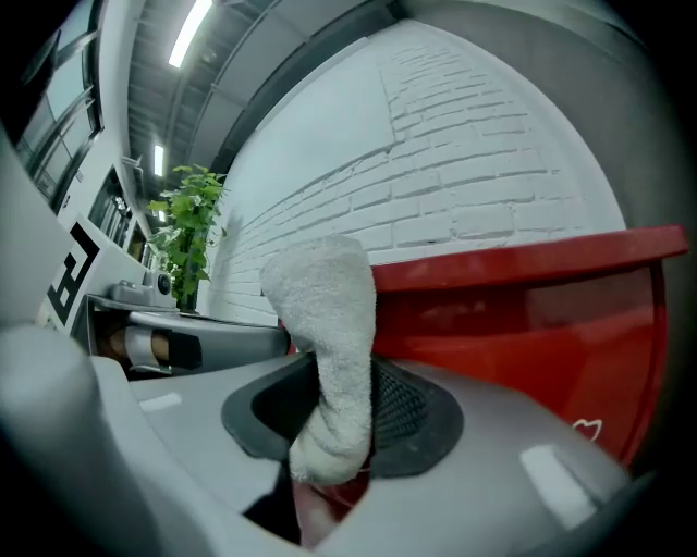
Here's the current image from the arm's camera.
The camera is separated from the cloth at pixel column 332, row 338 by seventy-nine millimetres.
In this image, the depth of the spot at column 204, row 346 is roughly sixty-six millimetres.
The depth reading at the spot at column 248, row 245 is eight hundred sixty-four millimetres.
